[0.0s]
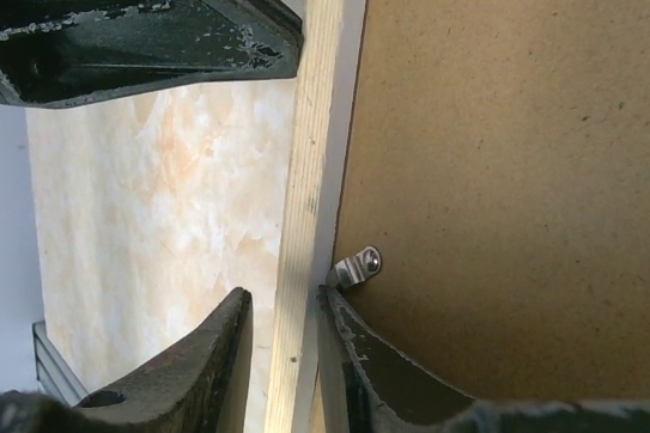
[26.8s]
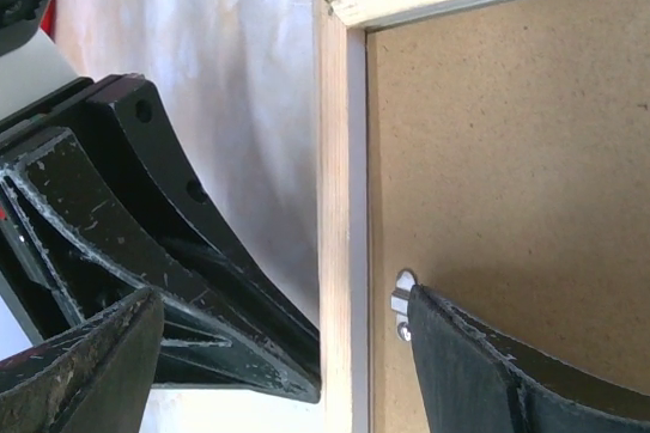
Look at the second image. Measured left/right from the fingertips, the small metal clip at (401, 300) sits 3.4 cm to the right.
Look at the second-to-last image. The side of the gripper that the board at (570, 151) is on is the right.
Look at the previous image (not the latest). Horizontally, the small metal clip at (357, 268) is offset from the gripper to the right.
